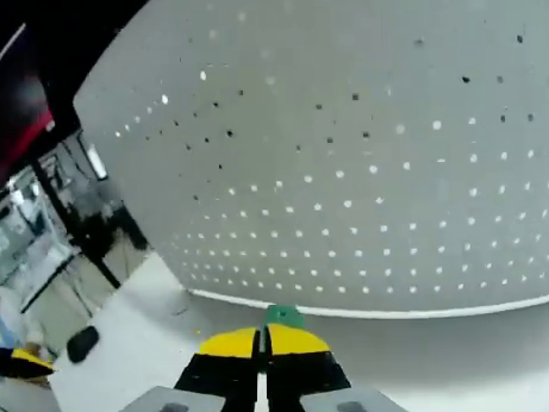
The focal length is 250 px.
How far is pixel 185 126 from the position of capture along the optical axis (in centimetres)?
21.0

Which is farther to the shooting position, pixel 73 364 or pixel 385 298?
pixel 73 364

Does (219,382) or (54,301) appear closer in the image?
(219,382)

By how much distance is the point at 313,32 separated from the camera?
5.07 inches

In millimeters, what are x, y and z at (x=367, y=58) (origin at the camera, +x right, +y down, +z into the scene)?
(57, -89, 127)

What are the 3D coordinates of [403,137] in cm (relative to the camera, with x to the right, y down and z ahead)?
(8.5, -4.5, 14.6)

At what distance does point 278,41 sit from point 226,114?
0.072 metres

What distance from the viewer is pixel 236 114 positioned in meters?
0.185

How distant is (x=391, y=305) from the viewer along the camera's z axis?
0.783ft

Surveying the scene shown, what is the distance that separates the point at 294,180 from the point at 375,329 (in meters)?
0.193

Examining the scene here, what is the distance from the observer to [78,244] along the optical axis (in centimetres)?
66.9

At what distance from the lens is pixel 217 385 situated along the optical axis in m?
0.059

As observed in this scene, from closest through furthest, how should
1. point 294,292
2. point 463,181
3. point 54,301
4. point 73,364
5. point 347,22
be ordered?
point 347,22
point 463,181
point 294,292
point 73,364
point 54,301

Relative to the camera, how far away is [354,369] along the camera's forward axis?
0.213m

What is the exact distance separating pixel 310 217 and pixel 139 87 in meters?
0.205

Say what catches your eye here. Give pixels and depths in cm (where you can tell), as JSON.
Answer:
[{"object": "small green hook", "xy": [281, 317]}, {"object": "pegboard", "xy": [375, 176], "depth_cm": 17.1}]

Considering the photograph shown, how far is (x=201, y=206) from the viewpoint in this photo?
26.4 centimetres

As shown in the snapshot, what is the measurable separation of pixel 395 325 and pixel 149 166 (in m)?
0.334
